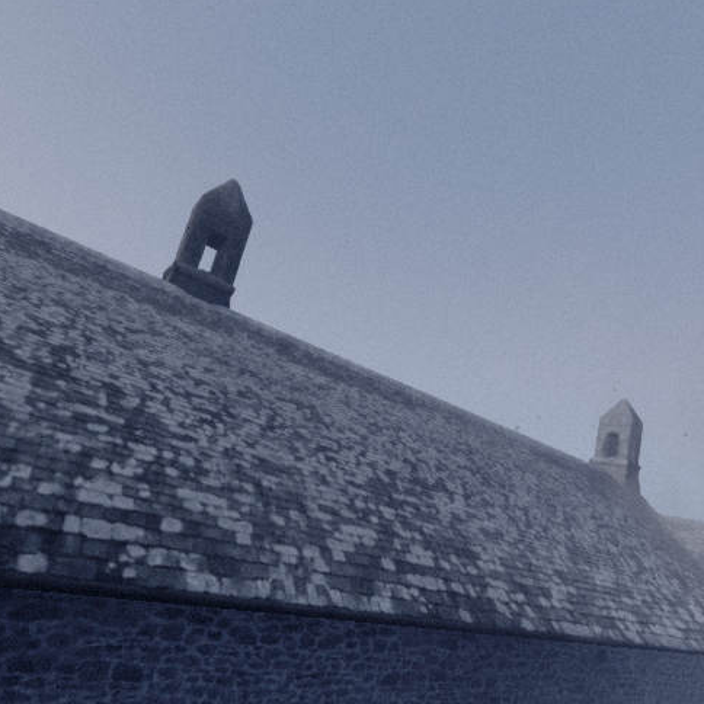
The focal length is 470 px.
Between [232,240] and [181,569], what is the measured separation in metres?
10.3

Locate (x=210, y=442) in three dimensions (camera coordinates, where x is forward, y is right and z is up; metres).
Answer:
(9.08, -2.86, -1.85)

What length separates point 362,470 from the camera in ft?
37.7

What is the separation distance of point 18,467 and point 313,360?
9.54 m

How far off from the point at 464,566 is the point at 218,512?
6.13 metres

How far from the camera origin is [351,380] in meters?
15.6

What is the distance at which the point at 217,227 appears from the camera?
14170 millimetres

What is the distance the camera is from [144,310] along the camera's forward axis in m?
11.7

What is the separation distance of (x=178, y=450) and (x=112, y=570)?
8.94 feet

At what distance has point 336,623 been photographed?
25.3 ft

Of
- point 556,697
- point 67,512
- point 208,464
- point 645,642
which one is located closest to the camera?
point 67,512

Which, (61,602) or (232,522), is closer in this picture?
(61,602)

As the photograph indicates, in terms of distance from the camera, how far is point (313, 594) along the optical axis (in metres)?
7.50

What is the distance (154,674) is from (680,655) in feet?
52.0

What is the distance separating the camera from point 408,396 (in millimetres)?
17152

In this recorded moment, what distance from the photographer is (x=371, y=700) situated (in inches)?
311

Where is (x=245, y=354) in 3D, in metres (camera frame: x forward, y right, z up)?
(13.01, -3.03, -0.11)

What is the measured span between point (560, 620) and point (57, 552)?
11240 mm

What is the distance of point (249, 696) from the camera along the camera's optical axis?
6725mm

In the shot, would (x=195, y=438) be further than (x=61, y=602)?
Yes

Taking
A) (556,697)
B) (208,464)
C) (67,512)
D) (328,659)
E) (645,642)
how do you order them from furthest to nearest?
(645,642), (556,697), (208,464), (328,659), (67,512)

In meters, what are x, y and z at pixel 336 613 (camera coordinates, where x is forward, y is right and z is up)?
(7.50, -0.27, -4.43)

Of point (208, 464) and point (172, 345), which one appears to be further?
point (172, 345)
